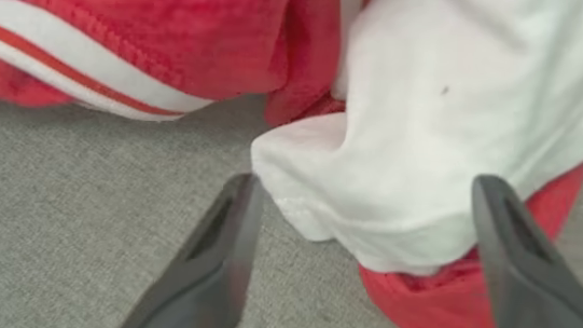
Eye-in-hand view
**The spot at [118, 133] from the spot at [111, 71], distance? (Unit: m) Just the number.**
0.057

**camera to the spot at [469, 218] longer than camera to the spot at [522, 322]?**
yes

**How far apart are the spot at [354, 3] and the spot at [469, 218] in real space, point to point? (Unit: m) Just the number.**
0.062

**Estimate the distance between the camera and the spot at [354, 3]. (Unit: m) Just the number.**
0.135

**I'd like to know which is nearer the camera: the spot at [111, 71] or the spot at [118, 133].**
spot at [111, 71]

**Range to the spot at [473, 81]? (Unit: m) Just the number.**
0.119

